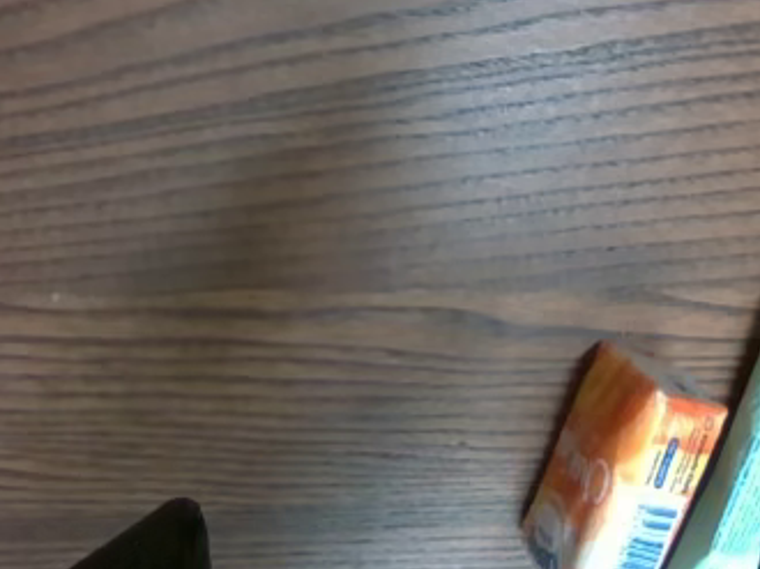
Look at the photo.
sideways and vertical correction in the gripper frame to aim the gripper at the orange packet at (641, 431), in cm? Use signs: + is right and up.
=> [+4.6, -5.4]
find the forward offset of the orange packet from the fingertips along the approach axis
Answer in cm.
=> 9.2
